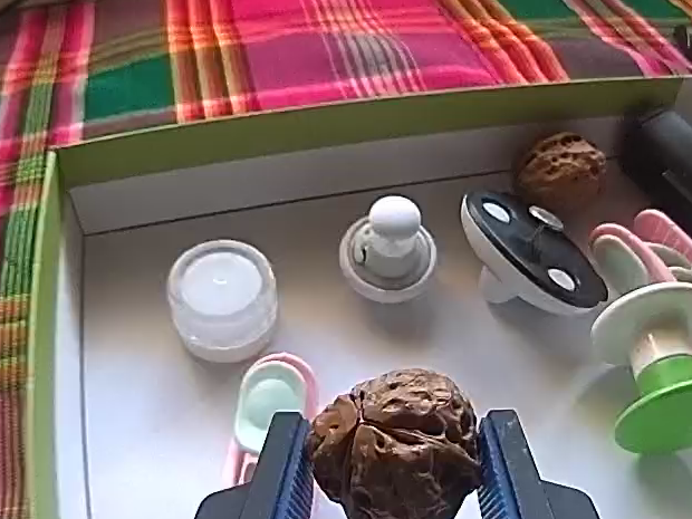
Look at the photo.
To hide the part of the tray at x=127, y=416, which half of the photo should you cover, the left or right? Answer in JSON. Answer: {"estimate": "left"}
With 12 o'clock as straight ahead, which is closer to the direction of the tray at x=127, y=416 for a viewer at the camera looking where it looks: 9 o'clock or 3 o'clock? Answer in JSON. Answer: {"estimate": "9 o'clock"}
